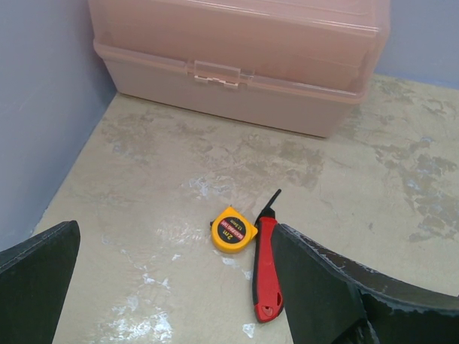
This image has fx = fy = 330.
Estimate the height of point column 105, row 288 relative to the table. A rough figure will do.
0 mm
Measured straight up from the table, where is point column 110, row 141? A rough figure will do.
0 mm
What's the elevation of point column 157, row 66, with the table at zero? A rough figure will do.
108 mm
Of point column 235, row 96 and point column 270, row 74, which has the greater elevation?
Point column 270, row 74
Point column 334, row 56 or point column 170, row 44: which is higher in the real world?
Point column 334, row 56
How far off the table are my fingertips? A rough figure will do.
317 mm
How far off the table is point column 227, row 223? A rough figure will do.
22 mm
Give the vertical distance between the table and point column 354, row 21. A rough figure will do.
210 mm
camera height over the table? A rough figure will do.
457 mm
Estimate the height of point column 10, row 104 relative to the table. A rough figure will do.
145 mm
